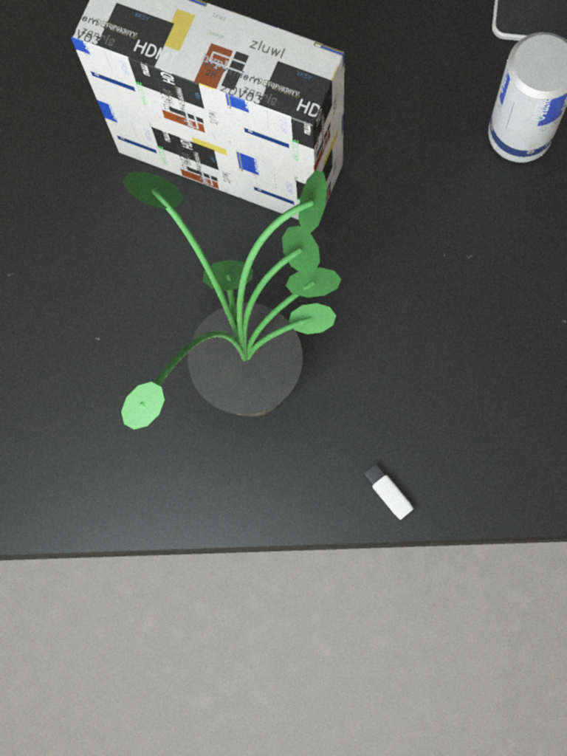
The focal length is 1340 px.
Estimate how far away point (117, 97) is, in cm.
99.1
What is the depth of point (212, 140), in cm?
99.9
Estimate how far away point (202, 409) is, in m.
1.07
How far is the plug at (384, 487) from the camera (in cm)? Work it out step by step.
Actual size ~ 4.5 cm
Endpoints: (370, 469), (407, 514)
Apparent size = sqrt((407 - 370)**2 + (514 - 469)**2) = 58 px
Distance from the camera = focal length * actual size / apparent size = 1340 * 4.5 / 58 = 104.0 cm
